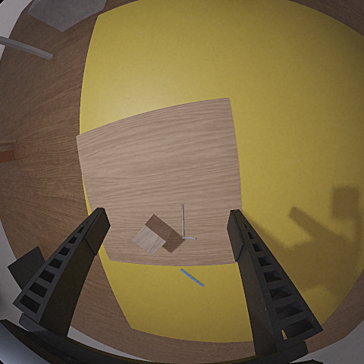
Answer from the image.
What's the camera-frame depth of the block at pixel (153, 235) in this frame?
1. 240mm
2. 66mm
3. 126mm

1

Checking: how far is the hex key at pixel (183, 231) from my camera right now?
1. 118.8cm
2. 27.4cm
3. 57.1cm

2

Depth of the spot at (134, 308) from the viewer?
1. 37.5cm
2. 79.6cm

1

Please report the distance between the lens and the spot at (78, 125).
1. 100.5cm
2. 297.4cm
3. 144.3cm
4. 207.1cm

1

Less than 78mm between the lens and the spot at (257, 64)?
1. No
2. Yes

1

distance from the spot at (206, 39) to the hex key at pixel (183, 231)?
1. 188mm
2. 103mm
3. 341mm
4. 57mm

3

